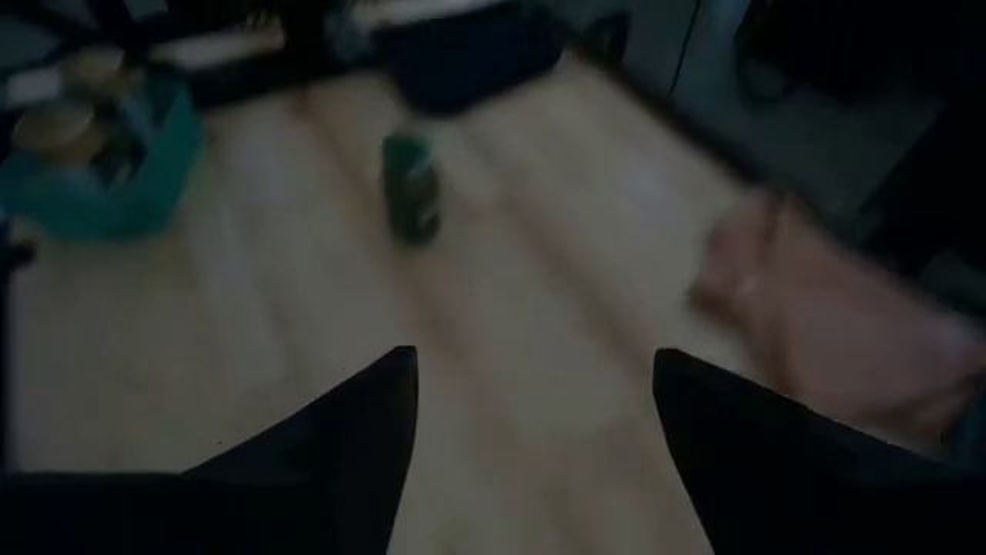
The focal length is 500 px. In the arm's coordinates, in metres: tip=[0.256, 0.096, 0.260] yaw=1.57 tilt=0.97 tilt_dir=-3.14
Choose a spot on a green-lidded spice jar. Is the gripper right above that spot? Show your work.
Green-lidded spice jar: pixel (410, 184)
Going straight down, the gripper lands at: (514, 546)
Gap right in the image: about -0.090 m
Gap up in the image: about 0.280 m
Image right, in the arm's axes = (cos(yaw), sin(yaw)) = (cos(1.57), sin(1.57)) = (0.001, 1.000)
Image up, in the arm's axes = (-sin(yaw), cos(yaw)) = (-1.000, 0.001)
Move = gap right * image right + gap up * image up = -0.090 * (0.001, 1.000) + 0.280 * (-1.000, 0.001) = (-0.280, -0.090) m
New position = tip + move = (0.256, 0.096) + (-0.280, -0.090) = (-0.024, 0.006) m
Length of the move = sqrt((-0.280)^2 + (-0.090)^2) = 0.294 m
Lined up (within 0.02 m)? 0.294 >= 0.02, so no
